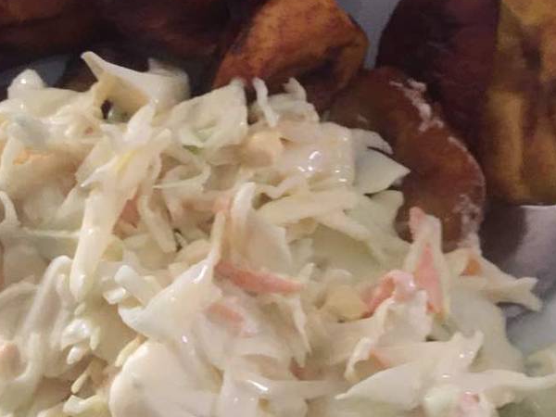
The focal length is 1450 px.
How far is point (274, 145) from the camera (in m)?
0.341
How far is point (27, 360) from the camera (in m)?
0.328
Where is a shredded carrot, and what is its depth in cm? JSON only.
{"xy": [256, 280], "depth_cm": 32.2}
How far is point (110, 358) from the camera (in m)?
0.320
